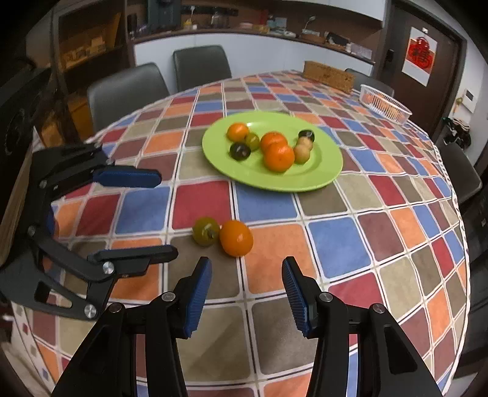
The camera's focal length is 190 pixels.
Edge to edge, the green tomato spans 3 cm.
Measured from the camera, the farther of the green plate and the wicker box is the wicker box.
